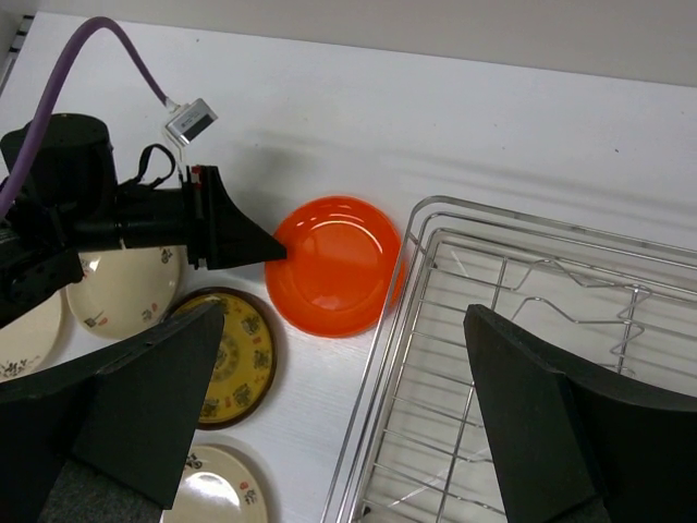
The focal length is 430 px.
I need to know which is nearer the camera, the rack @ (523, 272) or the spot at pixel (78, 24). rack @ (523, 272)
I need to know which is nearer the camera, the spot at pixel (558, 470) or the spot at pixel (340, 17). spot at pixel (558, 470)
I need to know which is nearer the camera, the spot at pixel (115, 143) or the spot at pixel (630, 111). spot at pixel (630, 111)
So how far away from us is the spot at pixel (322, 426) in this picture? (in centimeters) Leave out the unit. 43.5
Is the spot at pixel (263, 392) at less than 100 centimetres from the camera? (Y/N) Y
